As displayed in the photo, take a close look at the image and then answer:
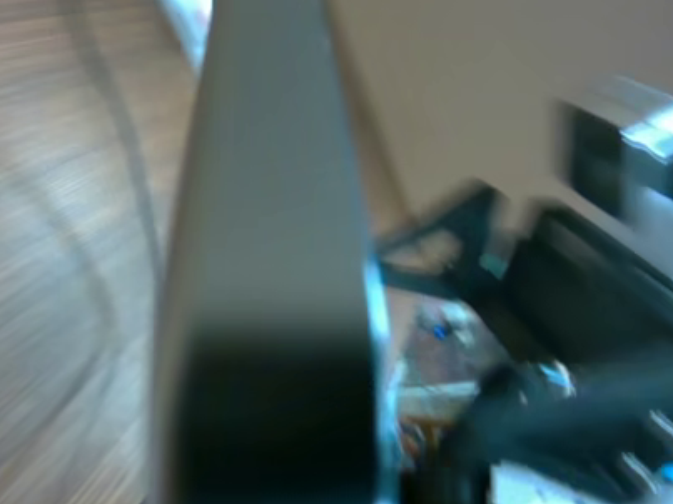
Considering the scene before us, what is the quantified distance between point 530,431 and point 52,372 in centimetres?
27.5

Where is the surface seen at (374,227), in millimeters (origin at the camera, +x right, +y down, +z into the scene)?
(54, -36, 821)

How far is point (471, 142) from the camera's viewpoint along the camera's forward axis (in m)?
0.89

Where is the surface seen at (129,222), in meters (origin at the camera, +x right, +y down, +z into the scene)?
(-0.158, -0.022, 0.395)

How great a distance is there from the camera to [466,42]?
2.679ft

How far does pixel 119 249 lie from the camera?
38.2 centimetres

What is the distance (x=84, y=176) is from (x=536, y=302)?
0.983 ft

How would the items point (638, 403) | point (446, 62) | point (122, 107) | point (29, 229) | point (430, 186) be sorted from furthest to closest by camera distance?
1. point (430, 186)
2. point (446, 62)
3. point (122, 107)
4. point (29, 229)
5. point (638, 403)

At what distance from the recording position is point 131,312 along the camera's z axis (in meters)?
0.38

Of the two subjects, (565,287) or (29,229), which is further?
(29,229)

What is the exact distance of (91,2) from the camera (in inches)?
15.74

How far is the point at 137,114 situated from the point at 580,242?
1.106ft

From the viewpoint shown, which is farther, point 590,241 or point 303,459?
point 590,241

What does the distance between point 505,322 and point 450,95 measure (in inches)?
25.92

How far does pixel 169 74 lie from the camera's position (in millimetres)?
469

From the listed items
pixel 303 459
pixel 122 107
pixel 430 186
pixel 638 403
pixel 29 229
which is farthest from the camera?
pixel 430 186

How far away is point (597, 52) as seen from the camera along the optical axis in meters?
0.78

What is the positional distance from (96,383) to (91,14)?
28.2 centimetres

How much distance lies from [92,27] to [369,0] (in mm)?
535

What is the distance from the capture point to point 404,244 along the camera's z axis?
0.27 metres

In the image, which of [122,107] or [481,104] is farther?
[481,104]

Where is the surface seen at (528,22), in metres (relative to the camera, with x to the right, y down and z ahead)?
(0.264, -0.320, 0.782)

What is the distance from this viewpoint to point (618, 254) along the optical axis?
9.02 inches
